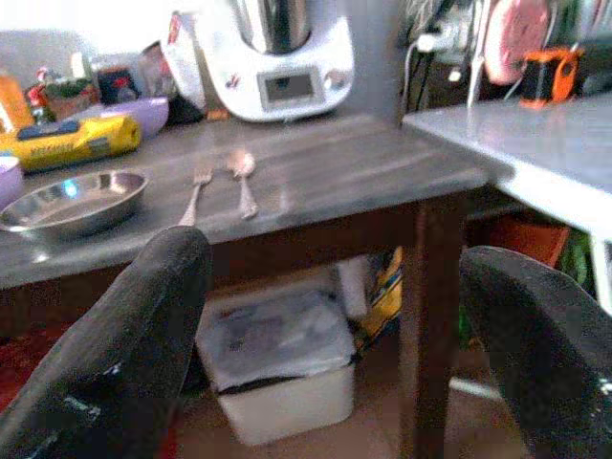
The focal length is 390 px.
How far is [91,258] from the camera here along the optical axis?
37.1cm

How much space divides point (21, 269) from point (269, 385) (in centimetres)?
58.0

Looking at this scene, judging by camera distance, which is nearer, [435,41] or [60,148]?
[60,148]

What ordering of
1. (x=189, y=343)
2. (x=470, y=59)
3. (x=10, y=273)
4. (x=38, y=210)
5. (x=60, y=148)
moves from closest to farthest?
1. (x=189, y=343)
2. (x=10, y=273)
3. (x=38, y=210)
4. (x=60, y=148)
5. (x=470, y=59)

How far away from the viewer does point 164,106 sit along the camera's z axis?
790mm

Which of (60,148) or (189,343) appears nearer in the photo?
(189,343)

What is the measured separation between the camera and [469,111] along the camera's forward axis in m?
0.690

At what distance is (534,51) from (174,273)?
2.667 feet

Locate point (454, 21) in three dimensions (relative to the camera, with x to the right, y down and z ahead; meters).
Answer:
(0.303, -0.427, 0.790)

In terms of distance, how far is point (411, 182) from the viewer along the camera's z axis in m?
0.427

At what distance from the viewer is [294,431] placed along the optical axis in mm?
927

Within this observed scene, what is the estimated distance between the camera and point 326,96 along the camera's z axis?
73.0 cm

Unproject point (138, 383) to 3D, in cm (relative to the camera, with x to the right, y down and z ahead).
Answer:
(-2.8, 2.6, 6.2)

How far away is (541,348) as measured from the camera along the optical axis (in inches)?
2.71

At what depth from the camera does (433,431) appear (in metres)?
0.695

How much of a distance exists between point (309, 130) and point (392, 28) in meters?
0.492

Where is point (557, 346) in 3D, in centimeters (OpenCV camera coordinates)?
(4.2, 2.0, 6.4)

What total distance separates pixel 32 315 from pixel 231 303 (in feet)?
1.954

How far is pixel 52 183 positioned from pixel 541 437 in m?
0.690

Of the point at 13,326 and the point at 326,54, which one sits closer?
the point at 13,326

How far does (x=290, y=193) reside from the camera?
44.0 cm

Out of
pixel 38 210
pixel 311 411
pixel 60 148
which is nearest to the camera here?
pixel 38 210

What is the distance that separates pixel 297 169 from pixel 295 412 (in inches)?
25.19
